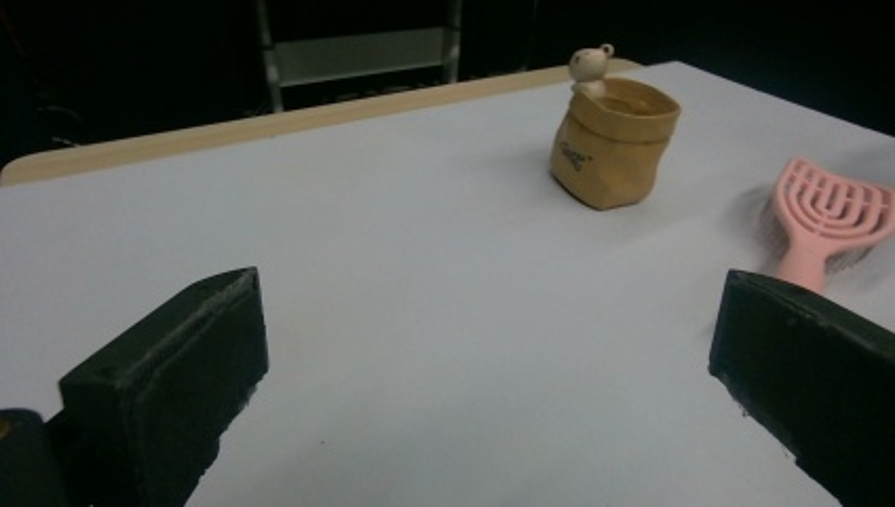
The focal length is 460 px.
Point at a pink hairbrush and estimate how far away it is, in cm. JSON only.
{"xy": [834, 210], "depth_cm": 31.7}
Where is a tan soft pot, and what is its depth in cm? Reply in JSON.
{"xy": [617, 127], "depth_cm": 31.0}
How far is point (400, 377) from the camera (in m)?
0.229
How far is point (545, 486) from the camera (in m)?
0.193
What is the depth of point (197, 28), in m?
1.231
